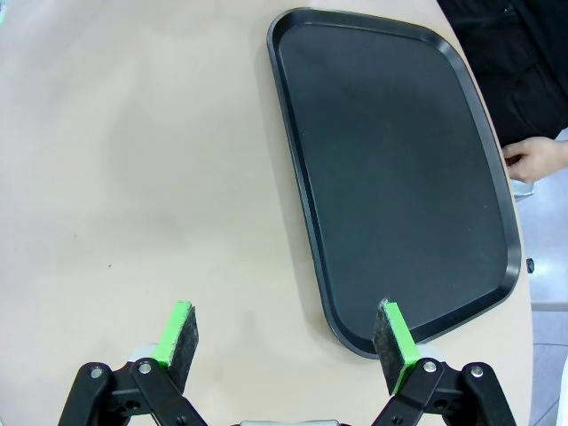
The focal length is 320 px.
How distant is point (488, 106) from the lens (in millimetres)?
417

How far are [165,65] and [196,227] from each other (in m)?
0.150

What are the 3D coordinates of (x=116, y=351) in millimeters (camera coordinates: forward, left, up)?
(201, 125, -98)

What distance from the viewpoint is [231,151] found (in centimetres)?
25.1

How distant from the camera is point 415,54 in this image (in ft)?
1.073

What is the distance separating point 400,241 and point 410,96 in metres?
0.161

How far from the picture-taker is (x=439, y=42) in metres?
0.337

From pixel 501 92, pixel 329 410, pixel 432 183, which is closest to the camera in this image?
pixel 329 410

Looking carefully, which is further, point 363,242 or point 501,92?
point 501,92

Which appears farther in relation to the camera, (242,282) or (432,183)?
(432,183)

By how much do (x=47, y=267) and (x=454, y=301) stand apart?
14.41 inches

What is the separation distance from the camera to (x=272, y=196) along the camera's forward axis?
253mm

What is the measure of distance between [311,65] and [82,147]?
8.62 inches

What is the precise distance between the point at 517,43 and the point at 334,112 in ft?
1.158

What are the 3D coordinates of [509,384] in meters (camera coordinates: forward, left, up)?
(0.293, -0.284, -0.208)

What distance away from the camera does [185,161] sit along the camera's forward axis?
0.239 meters

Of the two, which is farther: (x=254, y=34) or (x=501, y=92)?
(x=501, y=92)

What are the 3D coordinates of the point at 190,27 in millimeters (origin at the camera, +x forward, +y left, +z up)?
(260, 92, 186)

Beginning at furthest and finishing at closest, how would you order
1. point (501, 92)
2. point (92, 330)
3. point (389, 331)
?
point (501, 92), point (92, 330), point (389, 331)

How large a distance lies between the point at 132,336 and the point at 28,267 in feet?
0.336

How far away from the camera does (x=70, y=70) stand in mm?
223

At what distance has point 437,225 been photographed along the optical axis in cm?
29.0

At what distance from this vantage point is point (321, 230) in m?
0.257
